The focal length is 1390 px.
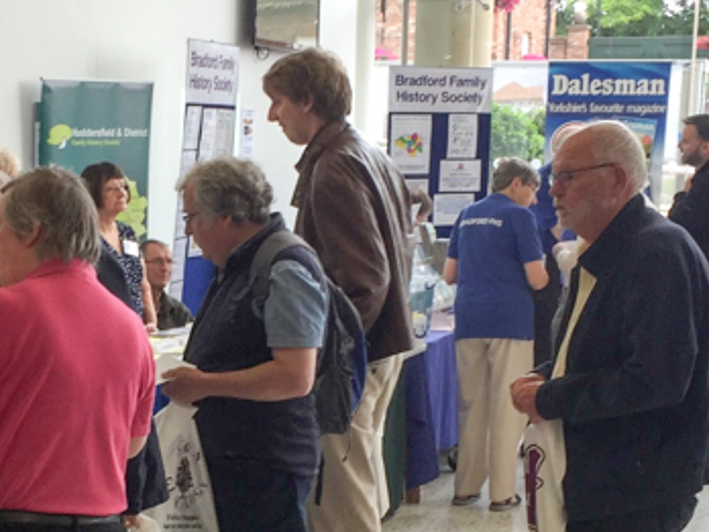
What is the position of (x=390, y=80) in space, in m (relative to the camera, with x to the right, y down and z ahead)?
(0.18, -1.00, 7.62)

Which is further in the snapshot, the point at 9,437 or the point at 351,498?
the point at 351,498

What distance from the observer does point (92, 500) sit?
217 cm

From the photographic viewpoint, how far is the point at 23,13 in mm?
5694

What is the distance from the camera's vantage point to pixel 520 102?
76.3 feet

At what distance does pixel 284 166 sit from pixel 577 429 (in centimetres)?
619

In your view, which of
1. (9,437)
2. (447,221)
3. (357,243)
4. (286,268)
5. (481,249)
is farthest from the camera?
(447,221)

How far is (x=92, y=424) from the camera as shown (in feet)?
7.19

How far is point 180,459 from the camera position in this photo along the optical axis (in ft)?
10.6

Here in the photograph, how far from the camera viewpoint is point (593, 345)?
2.71 meters

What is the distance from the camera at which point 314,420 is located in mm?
3183

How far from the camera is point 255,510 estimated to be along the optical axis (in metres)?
3.13

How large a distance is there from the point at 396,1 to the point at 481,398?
19.1 ft

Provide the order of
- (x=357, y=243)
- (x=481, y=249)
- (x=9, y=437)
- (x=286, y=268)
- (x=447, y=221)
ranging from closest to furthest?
(x=9, y=437)
(x=286, y=268)
(x=357, y=243)
(x=481, y=249)
(x=447, y=221)

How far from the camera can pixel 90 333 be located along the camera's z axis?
7.21 feet

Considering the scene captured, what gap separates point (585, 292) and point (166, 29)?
4608 millimetres

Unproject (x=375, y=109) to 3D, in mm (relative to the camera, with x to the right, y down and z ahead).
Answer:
(156, -1252, 11299)

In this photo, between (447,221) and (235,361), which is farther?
(447,221)

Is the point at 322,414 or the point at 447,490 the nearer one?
the point at 322,414

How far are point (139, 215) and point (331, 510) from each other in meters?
3.00

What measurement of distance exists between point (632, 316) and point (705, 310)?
0.15m

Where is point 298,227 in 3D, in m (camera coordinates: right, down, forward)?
(-0.16, -0.11, 3.82)

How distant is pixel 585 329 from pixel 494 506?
3275 millimetres
